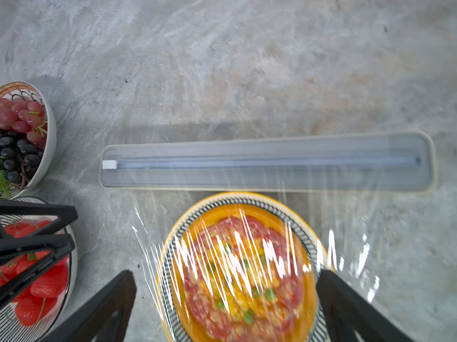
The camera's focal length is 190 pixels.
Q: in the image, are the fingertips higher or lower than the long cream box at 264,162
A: lower
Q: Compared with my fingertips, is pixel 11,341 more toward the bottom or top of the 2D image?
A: bottom
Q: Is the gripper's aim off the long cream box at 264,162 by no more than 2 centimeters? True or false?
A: false
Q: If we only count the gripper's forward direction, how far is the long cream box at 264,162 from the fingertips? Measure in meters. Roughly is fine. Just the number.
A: 0.12
